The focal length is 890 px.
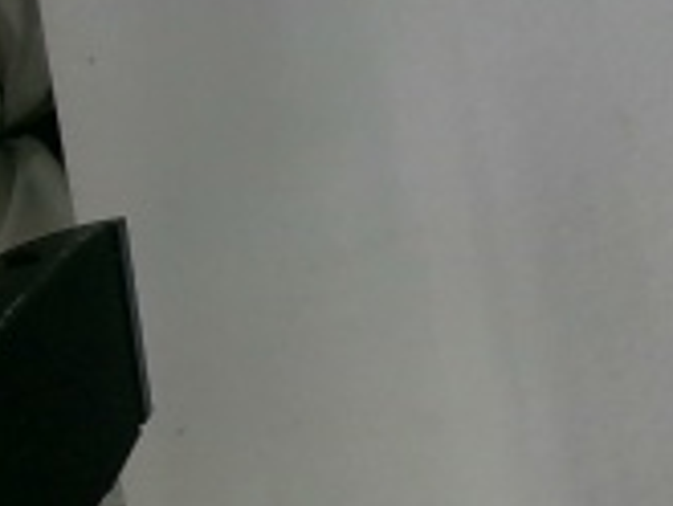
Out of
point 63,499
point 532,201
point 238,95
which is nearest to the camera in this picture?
point 63,499

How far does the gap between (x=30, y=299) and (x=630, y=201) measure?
18.3cm

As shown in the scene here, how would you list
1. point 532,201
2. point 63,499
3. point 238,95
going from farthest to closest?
point 238,95, point 532,201, point 63,499

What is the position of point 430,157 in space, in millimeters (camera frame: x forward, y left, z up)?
(244, -26, 27)

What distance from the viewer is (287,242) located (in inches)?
9.96

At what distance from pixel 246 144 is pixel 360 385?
0.075 m

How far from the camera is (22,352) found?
8.1cm

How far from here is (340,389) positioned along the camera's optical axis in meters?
0.248

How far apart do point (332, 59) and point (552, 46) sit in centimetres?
6.2

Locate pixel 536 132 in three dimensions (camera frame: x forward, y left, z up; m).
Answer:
(0.238, -0.055, 0.033)

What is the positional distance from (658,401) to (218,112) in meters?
0.146

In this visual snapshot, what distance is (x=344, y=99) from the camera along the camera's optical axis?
0.251 metres

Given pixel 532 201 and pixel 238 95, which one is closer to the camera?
pixel 532 201

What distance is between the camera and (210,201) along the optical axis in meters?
0.259

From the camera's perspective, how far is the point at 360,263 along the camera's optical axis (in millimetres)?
248

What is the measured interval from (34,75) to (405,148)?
0.940ft

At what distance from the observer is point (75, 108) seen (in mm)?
270

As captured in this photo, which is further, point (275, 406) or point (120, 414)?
point (275, 406)

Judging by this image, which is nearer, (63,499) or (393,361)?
(63,499)

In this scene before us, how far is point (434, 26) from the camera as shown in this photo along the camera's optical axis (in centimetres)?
24.6

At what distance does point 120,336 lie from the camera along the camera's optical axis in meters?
0.099

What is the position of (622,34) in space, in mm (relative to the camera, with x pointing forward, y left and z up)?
(233, -79, 60)

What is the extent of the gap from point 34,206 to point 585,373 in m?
0.292
